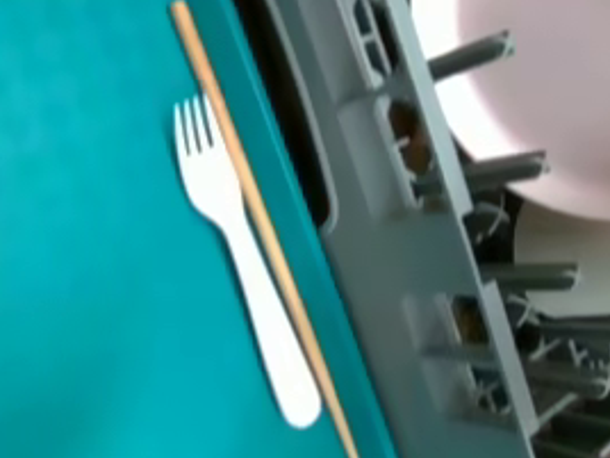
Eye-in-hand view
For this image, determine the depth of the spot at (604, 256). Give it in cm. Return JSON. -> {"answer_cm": 33.6}
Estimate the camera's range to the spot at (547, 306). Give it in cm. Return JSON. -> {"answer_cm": 38.6}
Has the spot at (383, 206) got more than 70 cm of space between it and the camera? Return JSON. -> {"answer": false}
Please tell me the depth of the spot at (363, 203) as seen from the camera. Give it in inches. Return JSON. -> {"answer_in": 12.7}
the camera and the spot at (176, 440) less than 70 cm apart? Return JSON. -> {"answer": true}
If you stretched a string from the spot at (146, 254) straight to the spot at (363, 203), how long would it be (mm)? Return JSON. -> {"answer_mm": 96}
